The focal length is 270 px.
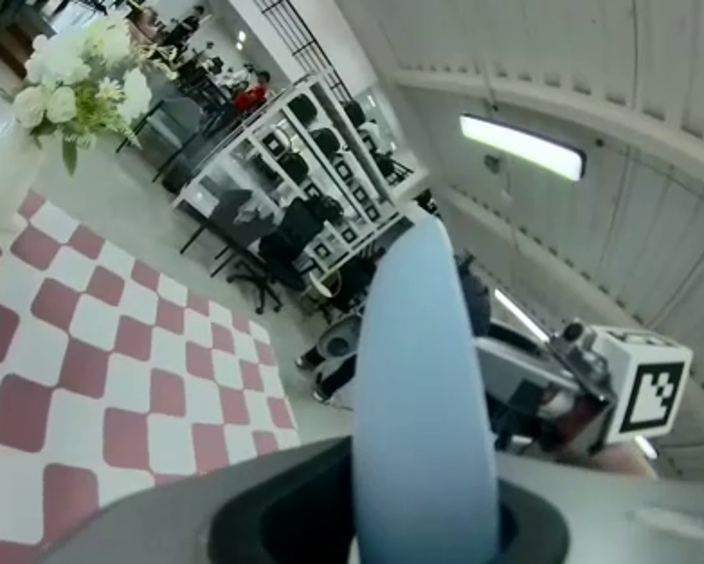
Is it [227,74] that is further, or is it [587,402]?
[227,74]

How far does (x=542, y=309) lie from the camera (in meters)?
3.781

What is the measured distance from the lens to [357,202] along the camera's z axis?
3219mm

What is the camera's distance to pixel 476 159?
303.1cm

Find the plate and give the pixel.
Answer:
[422,462]

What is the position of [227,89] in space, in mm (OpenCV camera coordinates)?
(-2298, -3549, 4279)

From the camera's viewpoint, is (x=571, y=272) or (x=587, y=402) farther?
(x=571, y=272)

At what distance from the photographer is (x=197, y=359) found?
49.0cm

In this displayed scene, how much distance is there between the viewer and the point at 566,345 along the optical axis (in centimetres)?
18.9

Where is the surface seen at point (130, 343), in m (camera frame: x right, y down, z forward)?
(-0.368, 0.094, 0.378)

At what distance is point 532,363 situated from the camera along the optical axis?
15.7cm

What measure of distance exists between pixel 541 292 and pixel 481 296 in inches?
170.95

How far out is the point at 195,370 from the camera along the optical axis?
46.7 centimetres

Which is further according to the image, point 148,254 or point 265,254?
point 265,254

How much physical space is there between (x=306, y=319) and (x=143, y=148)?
8.875ft

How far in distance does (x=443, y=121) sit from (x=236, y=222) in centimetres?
269.8

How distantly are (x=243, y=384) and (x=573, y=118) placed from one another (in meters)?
2.201

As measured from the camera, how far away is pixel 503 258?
12.953 feet
